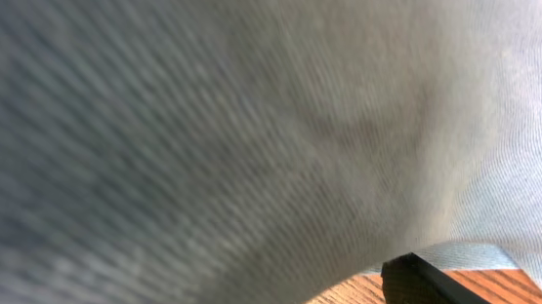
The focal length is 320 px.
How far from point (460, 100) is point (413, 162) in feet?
0.097

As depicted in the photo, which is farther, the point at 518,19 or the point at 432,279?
the point at 518,19

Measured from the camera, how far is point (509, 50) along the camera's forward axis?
0.352ft

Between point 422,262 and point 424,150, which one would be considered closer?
point 422,262

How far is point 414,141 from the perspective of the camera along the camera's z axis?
0.325 feet

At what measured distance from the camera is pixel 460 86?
0.107m

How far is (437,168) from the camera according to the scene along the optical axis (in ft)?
0.353

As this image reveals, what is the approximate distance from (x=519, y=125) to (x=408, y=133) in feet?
0.160

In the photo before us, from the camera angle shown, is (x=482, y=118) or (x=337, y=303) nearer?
(x=482, y=118)

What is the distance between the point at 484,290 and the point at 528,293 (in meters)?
0.014

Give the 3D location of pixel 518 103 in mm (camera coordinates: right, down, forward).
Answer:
(88, -17, 110)

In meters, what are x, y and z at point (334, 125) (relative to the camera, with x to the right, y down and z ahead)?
(0.016, -0.007, 0.079)

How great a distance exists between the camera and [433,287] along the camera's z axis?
0.221 feet

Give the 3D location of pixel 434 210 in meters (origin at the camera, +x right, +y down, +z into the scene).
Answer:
(0.057, 0.021, 0.111)

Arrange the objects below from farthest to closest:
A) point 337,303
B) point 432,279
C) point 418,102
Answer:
point 337,303 → point 418,102 → point 432,279

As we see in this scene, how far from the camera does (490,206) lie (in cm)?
11.8

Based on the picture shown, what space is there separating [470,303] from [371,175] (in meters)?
0.038

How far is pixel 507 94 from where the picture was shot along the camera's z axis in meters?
0.110

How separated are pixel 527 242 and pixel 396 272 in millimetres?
68

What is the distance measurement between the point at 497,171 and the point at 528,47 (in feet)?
0.146

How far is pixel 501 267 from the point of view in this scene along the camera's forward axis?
11.8cm

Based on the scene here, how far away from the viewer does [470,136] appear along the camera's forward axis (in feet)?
0.366

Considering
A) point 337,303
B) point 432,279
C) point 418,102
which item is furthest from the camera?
point 337,303
